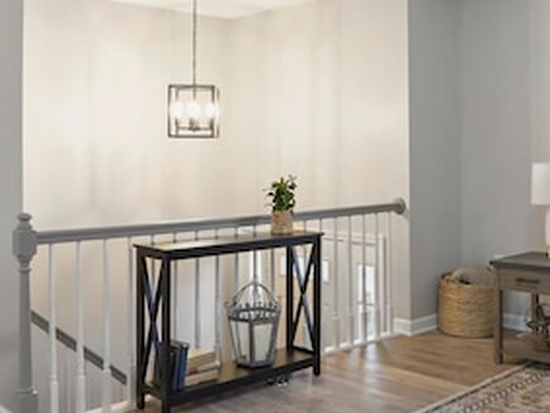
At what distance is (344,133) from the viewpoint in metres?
5.54

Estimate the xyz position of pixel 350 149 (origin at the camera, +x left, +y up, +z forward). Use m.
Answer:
(-0.56, 0.42, 5.50)

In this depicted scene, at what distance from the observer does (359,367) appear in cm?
438

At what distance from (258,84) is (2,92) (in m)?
2.37

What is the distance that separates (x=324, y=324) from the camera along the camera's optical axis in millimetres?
5325

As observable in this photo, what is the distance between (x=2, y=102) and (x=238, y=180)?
2.55 m

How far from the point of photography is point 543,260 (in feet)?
14.1

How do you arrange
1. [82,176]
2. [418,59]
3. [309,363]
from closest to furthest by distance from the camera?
[309,363] < [418,59] < [82,176]

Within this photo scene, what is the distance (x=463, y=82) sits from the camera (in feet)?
17.7

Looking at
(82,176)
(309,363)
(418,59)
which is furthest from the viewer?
(82,176)

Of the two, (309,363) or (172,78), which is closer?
(309,363)

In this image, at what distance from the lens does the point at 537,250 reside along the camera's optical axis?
495cm

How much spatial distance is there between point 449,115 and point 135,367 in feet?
9.22

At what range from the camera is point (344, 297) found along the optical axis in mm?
5736

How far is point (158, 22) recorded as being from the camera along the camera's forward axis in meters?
6.30

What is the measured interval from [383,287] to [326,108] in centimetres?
143

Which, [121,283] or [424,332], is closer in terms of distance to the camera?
[424,332]

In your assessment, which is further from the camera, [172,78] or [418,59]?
[172,78]

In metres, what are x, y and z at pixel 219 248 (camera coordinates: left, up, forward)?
(0.25, -0.20, 3.76)

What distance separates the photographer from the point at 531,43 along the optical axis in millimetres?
4932

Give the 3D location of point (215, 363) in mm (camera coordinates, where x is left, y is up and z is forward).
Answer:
(282, -791, 3958)

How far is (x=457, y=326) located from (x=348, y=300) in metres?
0.81

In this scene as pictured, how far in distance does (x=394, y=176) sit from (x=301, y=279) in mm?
1229
